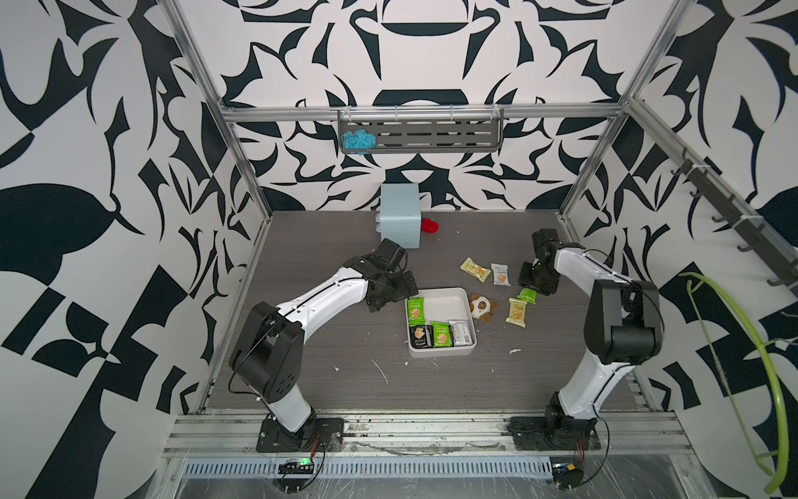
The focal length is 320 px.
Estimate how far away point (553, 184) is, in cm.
117.4
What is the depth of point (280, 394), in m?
0.47
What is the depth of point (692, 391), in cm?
72.5
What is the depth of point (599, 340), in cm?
51.8
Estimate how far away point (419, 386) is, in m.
0.83
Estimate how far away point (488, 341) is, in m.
0.90
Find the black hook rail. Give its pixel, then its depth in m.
(729, 208), 0.602 m
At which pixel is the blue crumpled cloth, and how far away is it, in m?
(360, 141), 0.925 m
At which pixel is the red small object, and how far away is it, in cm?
(428, 226), 117.5 cm
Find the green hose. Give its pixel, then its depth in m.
(757, 455), 0.550 m
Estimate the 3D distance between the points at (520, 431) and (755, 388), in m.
0.45
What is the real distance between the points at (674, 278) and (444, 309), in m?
0.58
